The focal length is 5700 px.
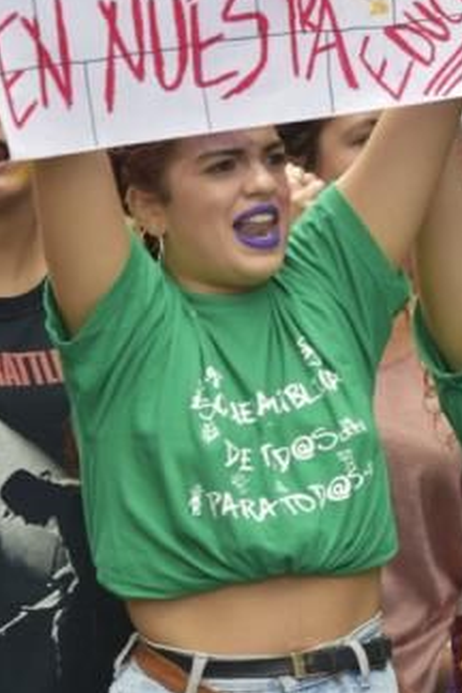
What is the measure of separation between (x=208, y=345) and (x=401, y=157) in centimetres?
49

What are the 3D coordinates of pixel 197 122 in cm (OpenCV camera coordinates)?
(-4, -30, 764)

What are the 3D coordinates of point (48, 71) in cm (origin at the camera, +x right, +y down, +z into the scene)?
(-24, -36, 748)

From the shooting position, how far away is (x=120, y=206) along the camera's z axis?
25.0 ft

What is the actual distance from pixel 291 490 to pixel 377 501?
19 centimetres

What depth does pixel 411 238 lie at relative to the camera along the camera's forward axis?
802 cm

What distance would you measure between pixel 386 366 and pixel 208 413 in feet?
6.52

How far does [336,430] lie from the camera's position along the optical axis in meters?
7.60

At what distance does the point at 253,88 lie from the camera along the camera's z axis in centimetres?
772

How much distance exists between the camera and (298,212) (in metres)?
9.32

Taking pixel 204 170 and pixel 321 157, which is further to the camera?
pixel 321 157

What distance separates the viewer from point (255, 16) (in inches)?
306

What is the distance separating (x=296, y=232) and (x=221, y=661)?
889 mm

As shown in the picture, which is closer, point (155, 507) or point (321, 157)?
point (155, 507)

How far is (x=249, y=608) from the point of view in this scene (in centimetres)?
748

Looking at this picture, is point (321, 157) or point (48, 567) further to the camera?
point (321, 157)

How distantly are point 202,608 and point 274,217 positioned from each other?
609 mm

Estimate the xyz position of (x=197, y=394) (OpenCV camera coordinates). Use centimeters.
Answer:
(-4, 6, 754)

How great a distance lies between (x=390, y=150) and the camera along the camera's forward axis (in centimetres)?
801

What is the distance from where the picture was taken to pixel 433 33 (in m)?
7.92

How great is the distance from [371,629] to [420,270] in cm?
87
